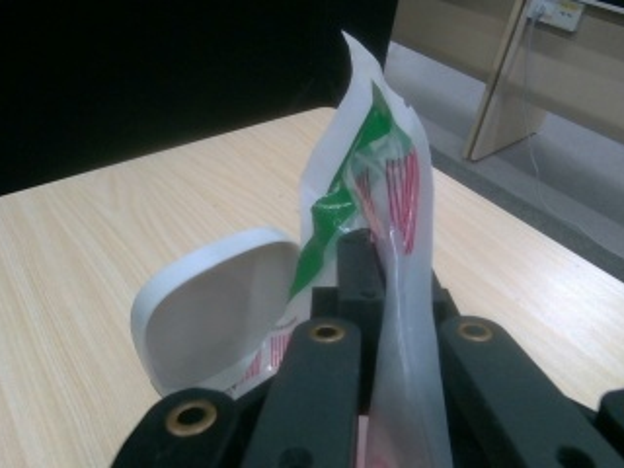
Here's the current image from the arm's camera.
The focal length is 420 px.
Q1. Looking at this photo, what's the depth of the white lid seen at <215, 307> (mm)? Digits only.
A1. 166

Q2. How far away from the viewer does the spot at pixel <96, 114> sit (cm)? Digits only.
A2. 73.5

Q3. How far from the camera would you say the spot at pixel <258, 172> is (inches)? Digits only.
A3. 19.8

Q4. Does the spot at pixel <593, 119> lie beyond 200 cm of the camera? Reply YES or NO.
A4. NO

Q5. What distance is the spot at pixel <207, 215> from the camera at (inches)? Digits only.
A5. 17.3

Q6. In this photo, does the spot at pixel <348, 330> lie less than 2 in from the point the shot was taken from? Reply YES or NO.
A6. NO

